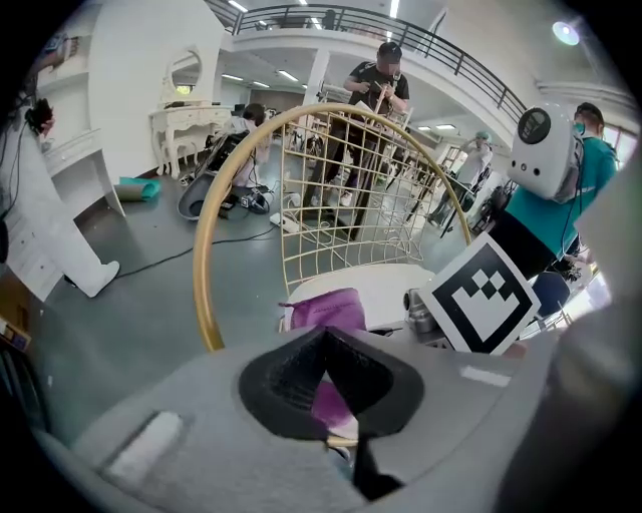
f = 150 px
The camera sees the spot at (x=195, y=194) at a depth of 936mm.
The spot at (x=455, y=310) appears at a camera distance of 68mm.
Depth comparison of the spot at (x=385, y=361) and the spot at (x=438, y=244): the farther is the spot at (x=438, y=244).
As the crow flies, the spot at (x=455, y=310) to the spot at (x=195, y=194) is 1467mm.
